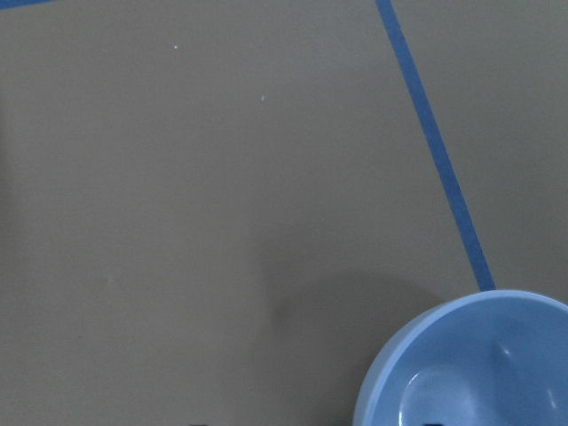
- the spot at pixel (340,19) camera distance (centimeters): 24.5
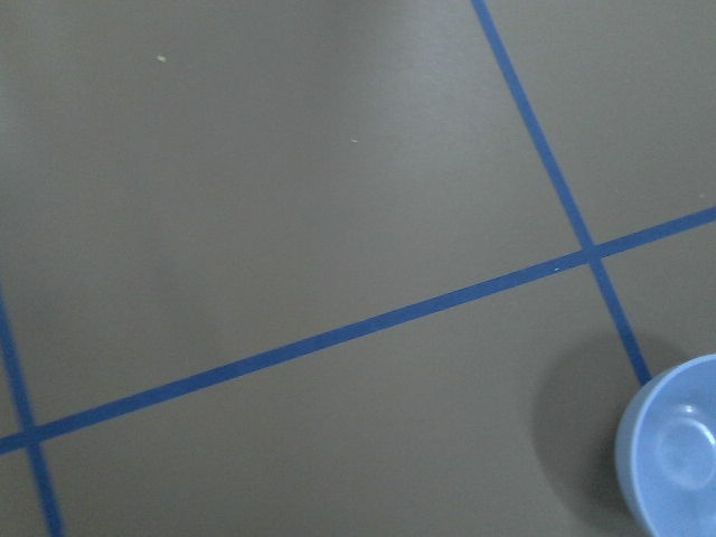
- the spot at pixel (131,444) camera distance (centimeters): 36.1
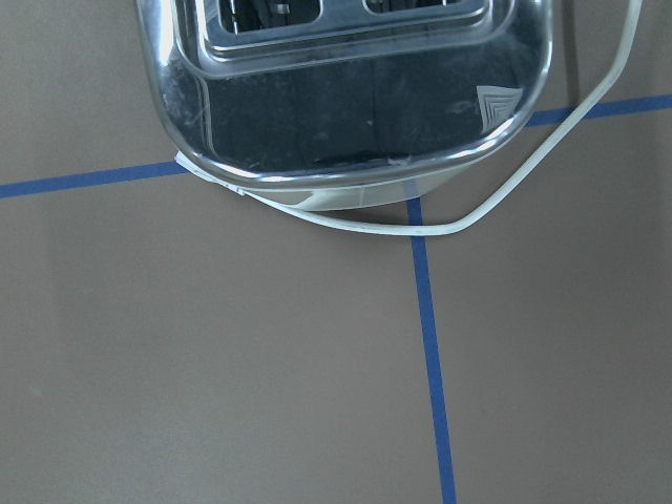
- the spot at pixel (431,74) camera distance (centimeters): 17.5
